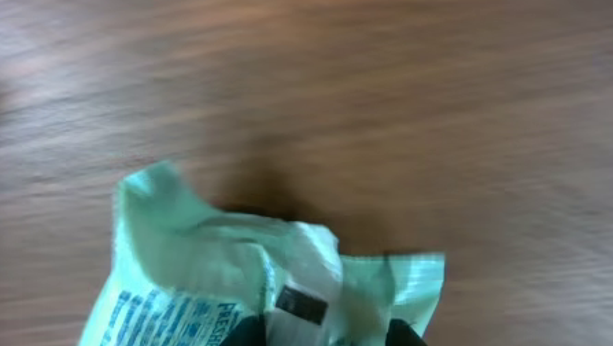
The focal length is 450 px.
From this vantage point, how far off is the surface at (265, 48)?
Approx. 10.2 cm
Can you tell how far the surface at (43, 168) is from the camera?
Approx. 11.4 cm
Determine whether the surface at (584, 194) is located at a distance greater than 20 cm from the camera. Answer yes or no.
No
Find the distance between the surface at (30, 297) and the camera.
Approx. 12.3 cm
Estimate the camera's range to the surface at (222, 88).
Approx. 10.5 cm
Need depth of the surface at (571, 80) from the camera.
Approx. 9.7 cm
Need depth of the surface at (163, 116) from the camera.
Approx. 10.7 cm
